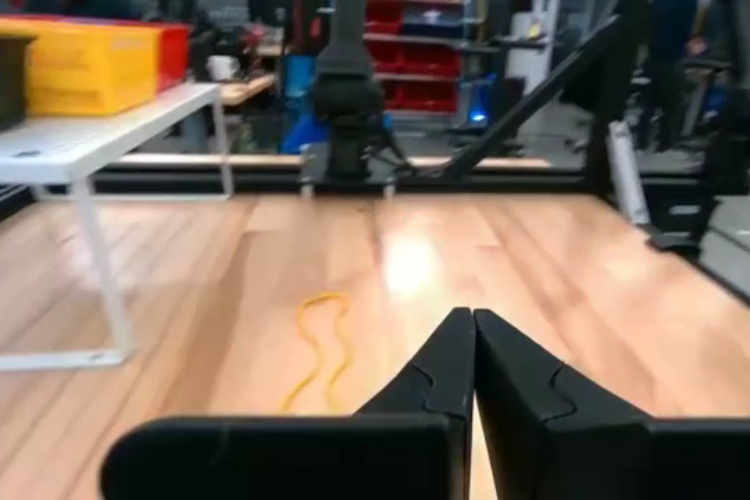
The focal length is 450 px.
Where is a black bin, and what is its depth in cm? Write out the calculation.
Location: (7, 106)
Edges: (9, 35), (9, 127)
Size in pixels = 127 - 35 = 92 px
Real size ≈ 5.5 cm
Depth = focal length · real size / size in pixels = 450 · 5.5 / 92 = 26.9 cm
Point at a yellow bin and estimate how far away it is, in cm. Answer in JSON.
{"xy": [90, 77], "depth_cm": 31.1}
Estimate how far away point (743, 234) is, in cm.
263.8
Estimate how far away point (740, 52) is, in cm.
62.0
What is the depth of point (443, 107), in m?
3.84
